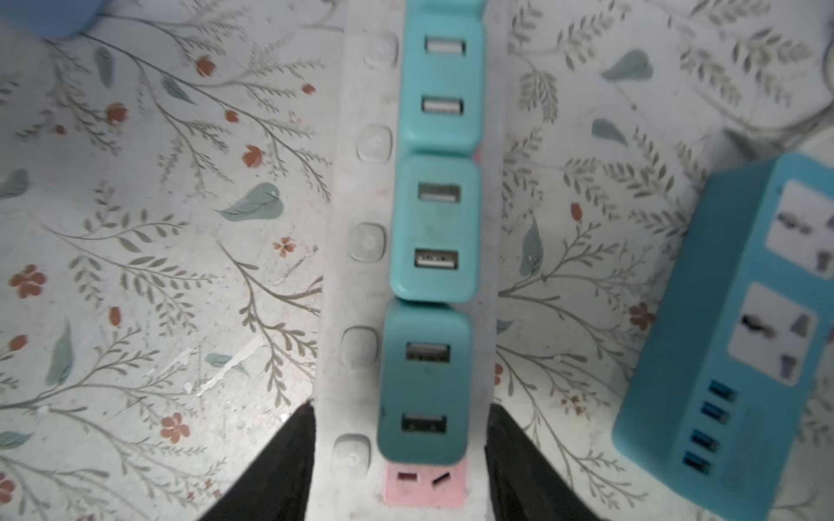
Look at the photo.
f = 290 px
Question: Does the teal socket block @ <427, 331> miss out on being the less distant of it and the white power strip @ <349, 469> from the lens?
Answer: No.

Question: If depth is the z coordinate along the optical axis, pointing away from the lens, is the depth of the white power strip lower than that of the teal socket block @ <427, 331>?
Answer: No.

